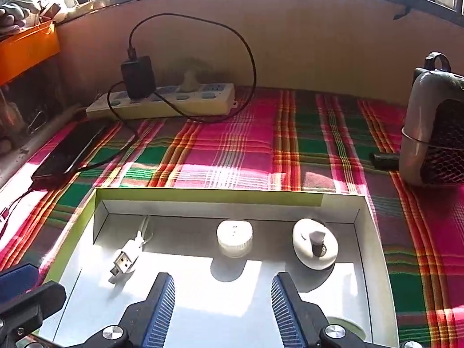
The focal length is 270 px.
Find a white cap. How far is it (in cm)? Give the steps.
Location: (233, 233)
Opposite edges: (234, 220), (234, 258)
Apparent span = 258 - 220 = 38 px
True span ≈ 2.9 cm
Depth = focal length * true span / apparent span = 270 * 2.9 / 38 = 20.6 cm
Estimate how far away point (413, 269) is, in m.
0.187
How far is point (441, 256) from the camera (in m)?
0.189
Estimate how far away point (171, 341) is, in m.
0.171
